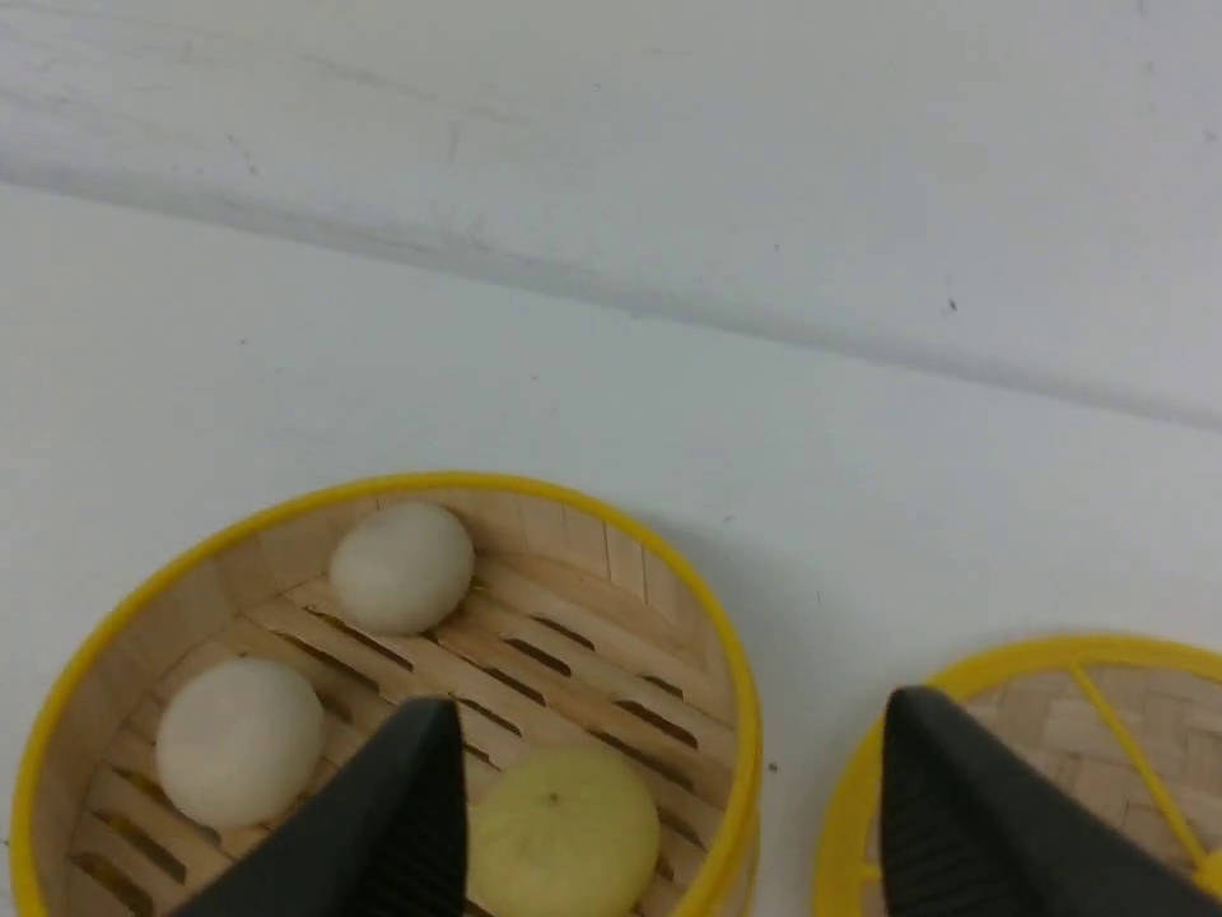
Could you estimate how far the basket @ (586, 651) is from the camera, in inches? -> Estimated at 16.6 inches.
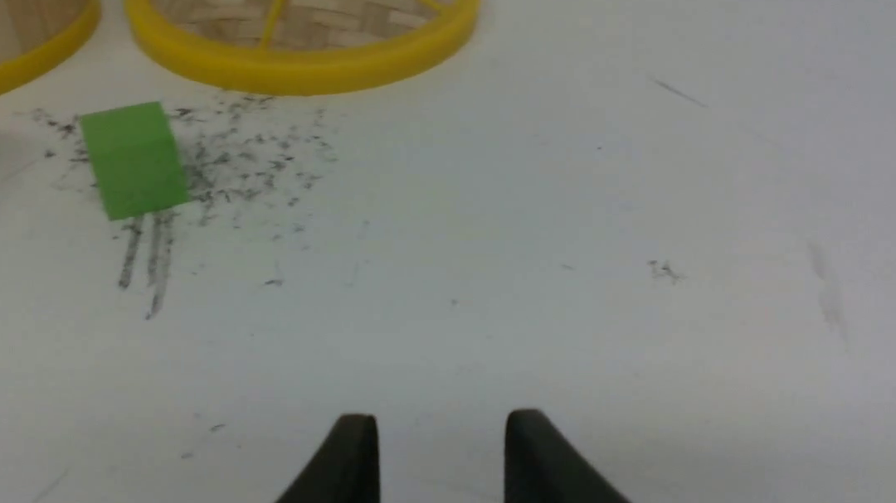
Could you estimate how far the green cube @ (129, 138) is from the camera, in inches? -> Estimated at 12.7 inches.
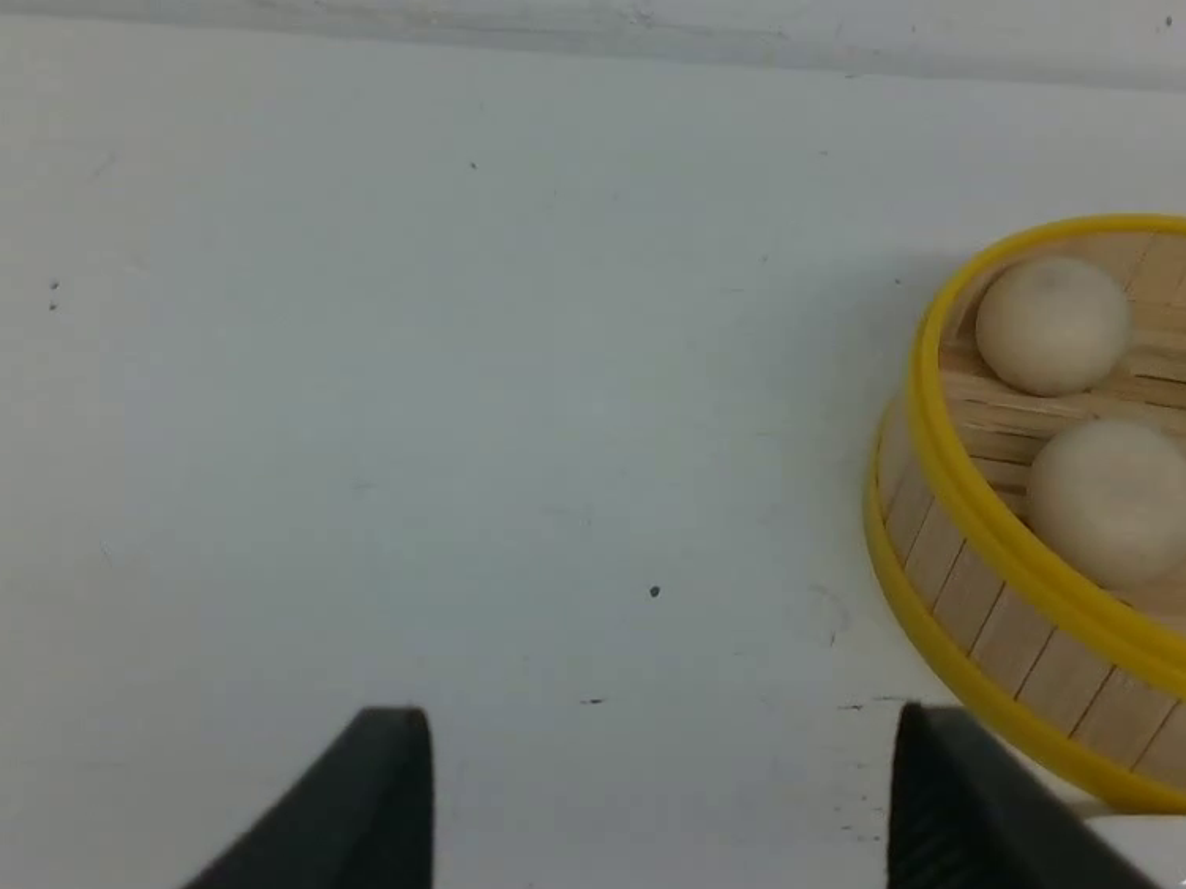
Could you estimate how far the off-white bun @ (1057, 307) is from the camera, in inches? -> Estimated at 19.7 inches.
